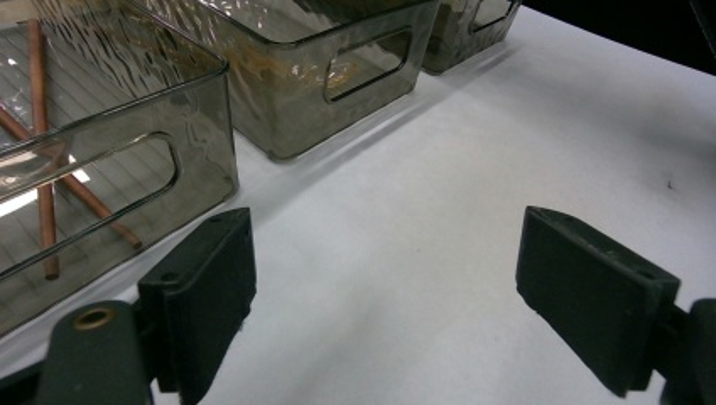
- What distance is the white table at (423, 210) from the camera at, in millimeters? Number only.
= 219
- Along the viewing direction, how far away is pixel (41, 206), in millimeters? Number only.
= 164
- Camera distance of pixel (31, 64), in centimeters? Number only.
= 24.2
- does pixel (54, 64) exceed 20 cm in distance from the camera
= Yep
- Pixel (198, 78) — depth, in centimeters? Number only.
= 14.4
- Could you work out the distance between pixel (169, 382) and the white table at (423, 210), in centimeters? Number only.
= 17.1
